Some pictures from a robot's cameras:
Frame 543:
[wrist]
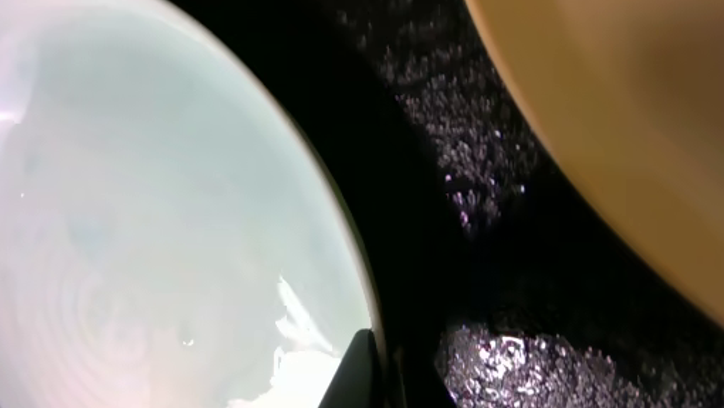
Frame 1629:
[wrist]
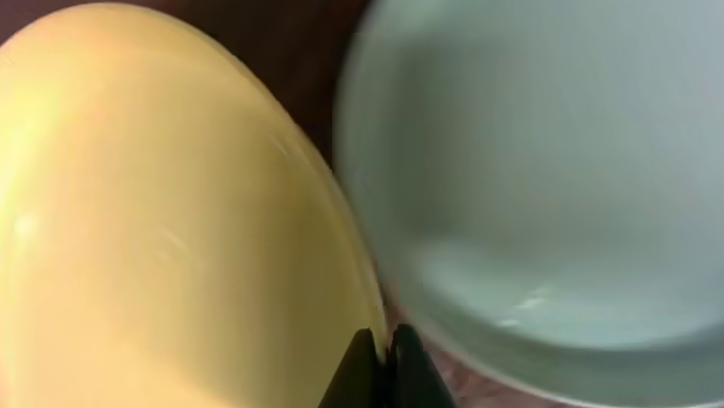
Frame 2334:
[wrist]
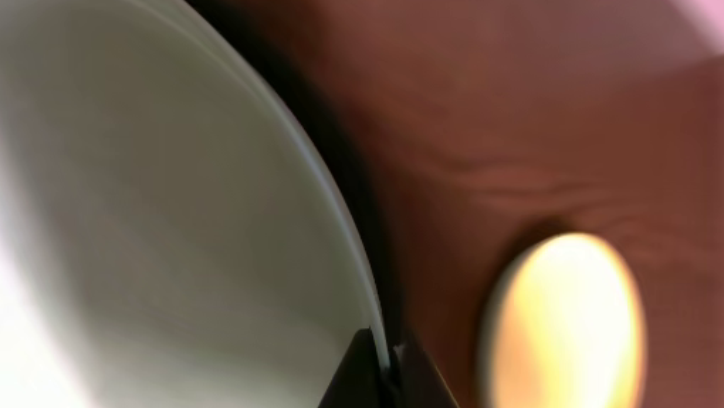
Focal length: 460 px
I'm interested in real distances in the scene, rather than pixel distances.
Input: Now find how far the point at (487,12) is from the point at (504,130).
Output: 9.0 centimetres
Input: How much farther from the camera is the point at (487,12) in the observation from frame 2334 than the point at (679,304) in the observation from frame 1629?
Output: 18.6 centimetres
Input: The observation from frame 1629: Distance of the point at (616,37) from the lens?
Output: 16.5 centimetres
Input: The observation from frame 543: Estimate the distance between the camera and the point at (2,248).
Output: 14.2 centimetres
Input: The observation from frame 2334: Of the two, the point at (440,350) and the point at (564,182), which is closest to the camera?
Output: The point at (440,350)
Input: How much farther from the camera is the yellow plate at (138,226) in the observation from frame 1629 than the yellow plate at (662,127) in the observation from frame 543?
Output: 6.5 centimetres
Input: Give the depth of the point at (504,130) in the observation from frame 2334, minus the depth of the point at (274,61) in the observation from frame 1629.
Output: 13.7 centimetres
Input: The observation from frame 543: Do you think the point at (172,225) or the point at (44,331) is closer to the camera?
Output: The point at (172,225)
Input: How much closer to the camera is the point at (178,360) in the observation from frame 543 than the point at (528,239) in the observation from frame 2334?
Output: 23.2 centimetres
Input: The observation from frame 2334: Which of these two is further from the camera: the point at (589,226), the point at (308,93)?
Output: The point at (589,226)
